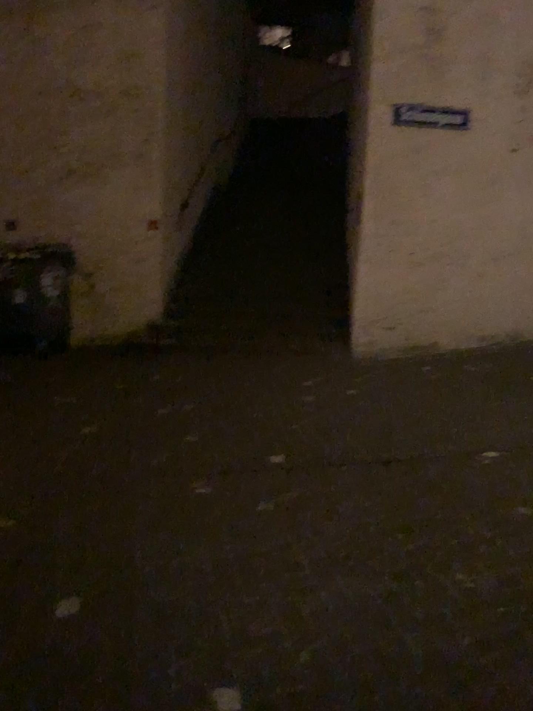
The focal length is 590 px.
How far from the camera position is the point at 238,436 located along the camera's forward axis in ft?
15.1

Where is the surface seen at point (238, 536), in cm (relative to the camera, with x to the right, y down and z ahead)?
(-14, 96, 302)

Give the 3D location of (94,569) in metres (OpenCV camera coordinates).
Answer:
(-0.77, 1.00, 2.67)

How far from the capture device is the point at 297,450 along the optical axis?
434 cm

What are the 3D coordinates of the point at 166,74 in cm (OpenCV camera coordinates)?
(-38, -106, 229)

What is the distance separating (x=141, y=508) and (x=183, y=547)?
56 centimetres

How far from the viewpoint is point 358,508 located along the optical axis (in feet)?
10.9

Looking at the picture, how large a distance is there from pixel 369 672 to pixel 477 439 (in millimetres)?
2740

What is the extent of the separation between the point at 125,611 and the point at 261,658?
62cm

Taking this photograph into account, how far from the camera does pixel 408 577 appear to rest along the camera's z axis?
2605 millimetres

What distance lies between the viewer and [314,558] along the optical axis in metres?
2.78

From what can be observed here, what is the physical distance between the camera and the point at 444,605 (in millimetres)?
2404

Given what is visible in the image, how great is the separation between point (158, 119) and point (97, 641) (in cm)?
195

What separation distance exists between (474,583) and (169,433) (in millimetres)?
2700

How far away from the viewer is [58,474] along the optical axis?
12.7ft

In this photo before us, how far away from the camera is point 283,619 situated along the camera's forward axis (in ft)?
7.54

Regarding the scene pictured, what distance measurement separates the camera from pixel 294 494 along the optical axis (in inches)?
140

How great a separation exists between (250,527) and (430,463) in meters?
1.49
